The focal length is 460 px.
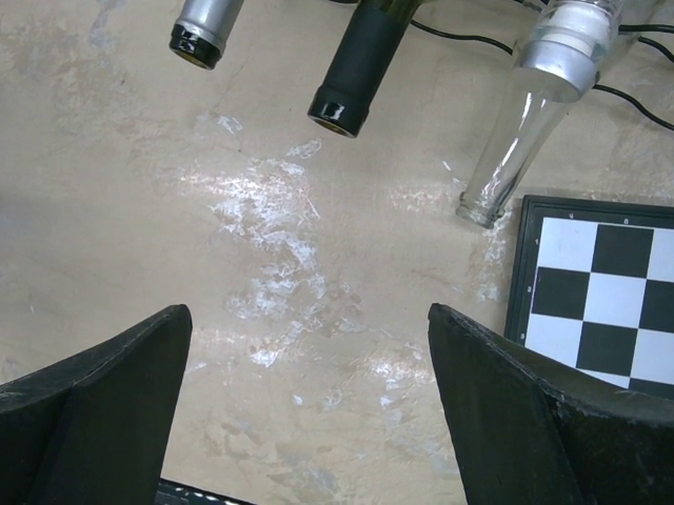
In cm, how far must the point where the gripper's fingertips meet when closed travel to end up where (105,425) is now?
7.3

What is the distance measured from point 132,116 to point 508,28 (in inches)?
13.16

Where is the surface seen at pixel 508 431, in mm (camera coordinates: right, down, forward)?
(35, 37, 96)

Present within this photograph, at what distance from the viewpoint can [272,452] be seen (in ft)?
1.346

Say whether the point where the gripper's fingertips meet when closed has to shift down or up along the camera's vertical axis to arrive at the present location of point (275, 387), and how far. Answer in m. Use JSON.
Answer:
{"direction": "down", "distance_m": 0.094}

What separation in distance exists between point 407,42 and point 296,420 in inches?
13.15

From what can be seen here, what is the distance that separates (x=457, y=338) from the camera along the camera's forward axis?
0.412 ft

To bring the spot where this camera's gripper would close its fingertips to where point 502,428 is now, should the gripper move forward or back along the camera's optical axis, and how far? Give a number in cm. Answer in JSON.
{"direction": "back", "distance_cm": 5.0}

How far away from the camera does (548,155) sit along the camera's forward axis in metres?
0.356

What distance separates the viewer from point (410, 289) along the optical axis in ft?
1.250

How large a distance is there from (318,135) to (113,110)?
0.206m

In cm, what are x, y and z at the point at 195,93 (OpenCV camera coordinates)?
(-12.9, -14.5, 41.0)

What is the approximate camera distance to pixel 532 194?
36.0 centimetres

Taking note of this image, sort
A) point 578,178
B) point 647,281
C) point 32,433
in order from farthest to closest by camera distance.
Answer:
point 578,178, point 647,281, point 32,433

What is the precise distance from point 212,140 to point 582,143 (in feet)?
0.994

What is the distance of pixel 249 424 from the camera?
414 millimetres

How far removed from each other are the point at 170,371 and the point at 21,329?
443 millimetres

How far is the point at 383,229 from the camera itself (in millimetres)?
383

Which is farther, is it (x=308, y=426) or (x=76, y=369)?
(x=308, y=426)

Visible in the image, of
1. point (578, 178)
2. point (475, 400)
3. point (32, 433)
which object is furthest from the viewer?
point (578, 178)

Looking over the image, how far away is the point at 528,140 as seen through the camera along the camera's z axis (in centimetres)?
30.9

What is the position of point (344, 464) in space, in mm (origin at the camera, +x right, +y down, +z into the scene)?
(6, 186, 398)

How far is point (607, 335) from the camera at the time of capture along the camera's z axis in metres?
0.335

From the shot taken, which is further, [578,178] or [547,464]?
[578,178]

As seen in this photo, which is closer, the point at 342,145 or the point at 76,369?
the point at 76,369

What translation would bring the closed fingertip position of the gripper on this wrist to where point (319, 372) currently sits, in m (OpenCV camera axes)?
(-0.005, 0.077, 0.251)

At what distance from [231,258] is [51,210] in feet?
0.665
